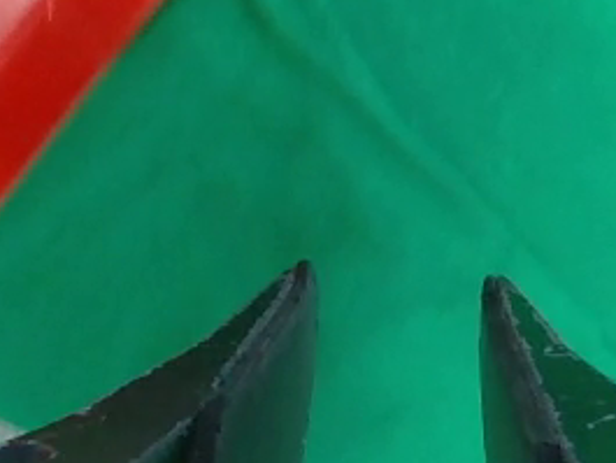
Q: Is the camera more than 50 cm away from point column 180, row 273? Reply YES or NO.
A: NO
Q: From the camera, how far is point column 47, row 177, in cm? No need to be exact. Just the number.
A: 21
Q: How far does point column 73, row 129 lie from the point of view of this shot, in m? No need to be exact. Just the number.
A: 0.21
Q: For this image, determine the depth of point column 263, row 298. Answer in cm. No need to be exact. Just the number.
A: 13
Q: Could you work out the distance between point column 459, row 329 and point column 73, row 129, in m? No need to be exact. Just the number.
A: 0.12
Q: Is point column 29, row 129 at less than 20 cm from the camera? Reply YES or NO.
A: YES
